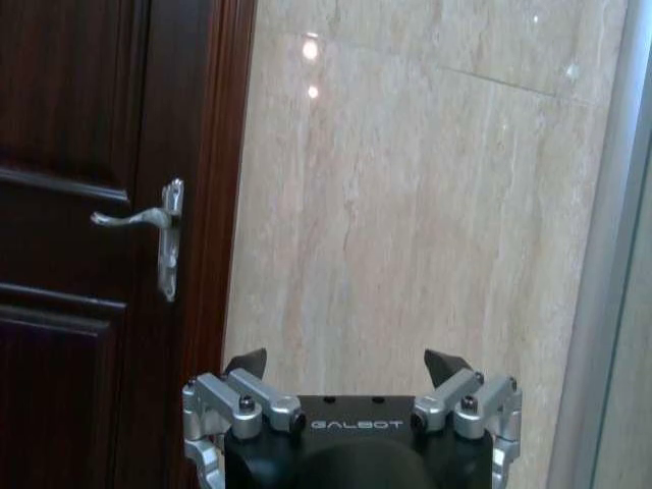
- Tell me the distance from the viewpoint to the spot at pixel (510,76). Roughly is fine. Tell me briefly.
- Estimated at 47 cm.
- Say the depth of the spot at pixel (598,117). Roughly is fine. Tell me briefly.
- Roughly 48 cm.
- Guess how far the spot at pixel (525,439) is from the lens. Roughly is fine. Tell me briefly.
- 51 cm from the camera.
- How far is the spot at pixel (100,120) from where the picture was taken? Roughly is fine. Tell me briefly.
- 53 cm, roughly.
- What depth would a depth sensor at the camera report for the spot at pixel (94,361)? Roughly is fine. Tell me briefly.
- Depth: 56 cm.
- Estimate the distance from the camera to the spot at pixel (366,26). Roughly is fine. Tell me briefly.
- Looks like 45 cm.
